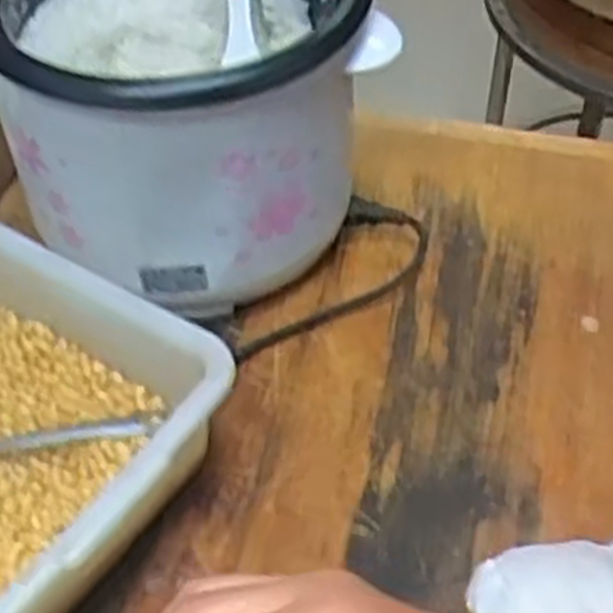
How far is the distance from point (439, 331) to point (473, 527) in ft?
0.62

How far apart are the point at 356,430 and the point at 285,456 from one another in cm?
5.6

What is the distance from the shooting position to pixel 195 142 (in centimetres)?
73.4

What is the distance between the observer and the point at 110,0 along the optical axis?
2.738 ft

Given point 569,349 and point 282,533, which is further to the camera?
point 569,349

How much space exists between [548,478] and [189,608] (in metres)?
0.45

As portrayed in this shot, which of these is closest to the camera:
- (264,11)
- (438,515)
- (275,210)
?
(438,515)

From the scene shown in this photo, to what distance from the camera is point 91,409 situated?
0.74m

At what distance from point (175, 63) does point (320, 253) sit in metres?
0.19

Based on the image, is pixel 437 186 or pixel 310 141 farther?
pixel 437 186

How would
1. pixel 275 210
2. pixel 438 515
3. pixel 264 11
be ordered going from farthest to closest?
pixel 264 11
pixel 275 210
pixel 438 515

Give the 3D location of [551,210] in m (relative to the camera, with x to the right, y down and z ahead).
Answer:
(0.209, -0.082, 0.894)

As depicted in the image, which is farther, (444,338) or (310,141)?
(444,338)

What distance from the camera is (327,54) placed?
0.69 m

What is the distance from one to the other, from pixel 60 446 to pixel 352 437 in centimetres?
20.6

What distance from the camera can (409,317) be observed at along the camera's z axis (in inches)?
33.25

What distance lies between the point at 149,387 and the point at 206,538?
0.377 feet

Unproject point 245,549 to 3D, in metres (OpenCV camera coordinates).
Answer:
(-0.041, 0.163, 0.698)

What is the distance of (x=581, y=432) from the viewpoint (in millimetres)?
745

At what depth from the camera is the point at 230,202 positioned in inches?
30.19

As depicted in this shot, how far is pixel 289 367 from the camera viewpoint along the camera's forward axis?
80.7 cm

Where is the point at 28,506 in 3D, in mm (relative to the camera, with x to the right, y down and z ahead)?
(-185, 133, 695)

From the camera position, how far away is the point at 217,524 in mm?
707
